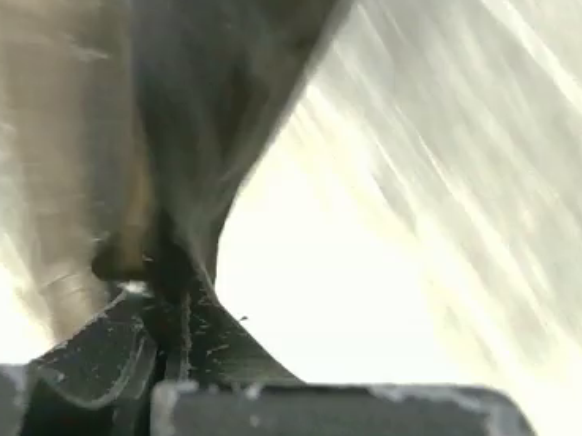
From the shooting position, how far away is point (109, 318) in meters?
0.097

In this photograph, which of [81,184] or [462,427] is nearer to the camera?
[462,427]

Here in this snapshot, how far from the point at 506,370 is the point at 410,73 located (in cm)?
16.9

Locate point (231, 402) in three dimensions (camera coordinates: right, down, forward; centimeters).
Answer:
(-0.3, 1.0, 3.3)

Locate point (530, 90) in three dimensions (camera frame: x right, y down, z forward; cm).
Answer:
(12.7, -6.8, 34.7)

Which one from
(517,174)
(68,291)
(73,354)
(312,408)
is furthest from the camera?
(68,291)

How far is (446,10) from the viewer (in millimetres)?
364

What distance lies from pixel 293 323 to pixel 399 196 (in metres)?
0.095

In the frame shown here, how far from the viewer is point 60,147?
16.65 inches

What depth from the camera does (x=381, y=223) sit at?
36.1 cm

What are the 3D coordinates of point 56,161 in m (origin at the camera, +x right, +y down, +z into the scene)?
(-0.168, -0.040, 0.424)

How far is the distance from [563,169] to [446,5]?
4.41 inches

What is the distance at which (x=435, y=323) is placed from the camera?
34.8 centimetres

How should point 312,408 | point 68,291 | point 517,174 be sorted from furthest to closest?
point 68,291 → point 517,174 → point 312,408

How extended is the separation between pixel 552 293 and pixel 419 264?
0.215 feet

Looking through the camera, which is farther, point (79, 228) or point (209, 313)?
point (79, 228)

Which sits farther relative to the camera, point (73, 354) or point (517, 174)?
point (517, 174)

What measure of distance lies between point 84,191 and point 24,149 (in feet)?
0.215

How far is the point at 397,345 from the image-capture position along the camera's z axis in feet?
1.156

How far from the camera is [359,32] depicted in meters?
0.377

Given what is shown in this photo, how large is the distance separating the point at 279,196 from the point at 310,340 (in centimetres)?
8.7

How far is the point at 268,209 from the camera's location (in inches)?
15.00

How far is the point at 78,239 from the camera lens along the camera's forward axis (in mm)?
412
